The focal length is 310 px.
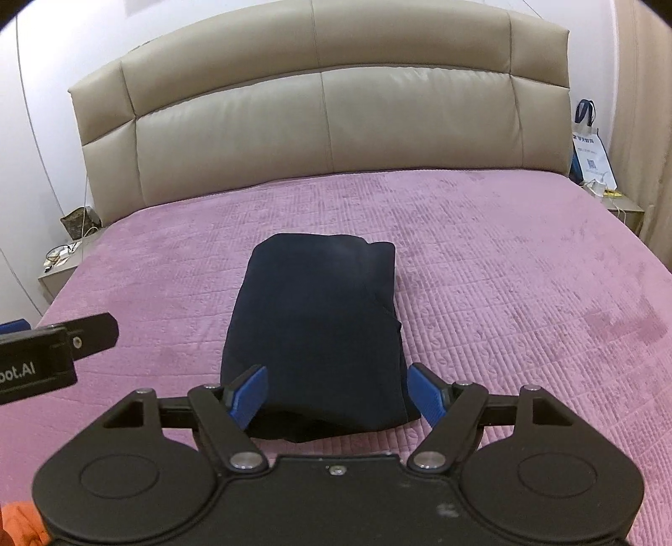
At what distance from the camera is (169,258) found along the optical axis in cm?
67.9

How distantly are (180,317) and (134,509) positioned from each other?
0.55 metres

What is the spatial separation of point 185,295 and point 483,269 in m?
0.58

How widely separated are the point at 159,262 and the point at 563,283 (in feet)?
2.92

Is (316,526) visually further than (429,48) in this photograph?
No

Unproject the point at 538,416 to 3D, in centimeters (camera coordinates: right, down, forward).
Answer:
(6.0, 3.7, 7.6)

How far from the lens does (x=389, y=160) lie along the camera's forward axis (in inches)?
35.05

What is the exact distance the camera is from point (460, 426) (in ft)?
0.23

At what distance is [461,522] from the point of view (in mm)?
39

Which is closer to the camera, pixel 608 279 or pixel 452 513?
pixel 452 513

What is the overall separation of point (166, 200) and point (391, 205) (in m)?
0.74

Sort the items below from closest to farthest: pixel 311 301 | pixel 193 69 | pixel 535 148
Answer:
1. pixel 311 301
2. pixel 193 69
3. pixel 535 148

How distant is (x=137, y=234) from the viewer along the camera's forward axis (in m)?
0.81

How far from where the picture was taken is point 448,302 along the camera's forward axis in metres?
0.48

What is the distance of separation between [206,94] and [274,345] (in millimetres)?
867

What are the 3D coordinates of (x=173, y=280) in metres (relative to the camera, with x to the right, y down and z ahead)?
(-0.361, -0.028, 0.606)

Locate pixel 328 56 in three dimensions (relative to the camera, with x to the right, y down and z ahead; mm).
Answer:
(-37, -700, 726)

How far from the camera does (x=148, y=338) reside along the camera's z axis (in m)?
0.49

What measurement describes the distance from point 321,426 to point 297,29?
0.97 m

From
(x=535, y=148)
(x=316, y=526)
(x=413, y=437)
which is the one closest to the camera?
(x=316, y=526)

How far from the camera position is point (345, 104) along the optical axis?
79.3 centimetres

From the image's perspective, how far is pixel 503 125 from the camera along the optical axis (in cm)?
82.6

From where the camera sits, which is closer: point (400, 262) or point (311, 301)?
point (311, 301)
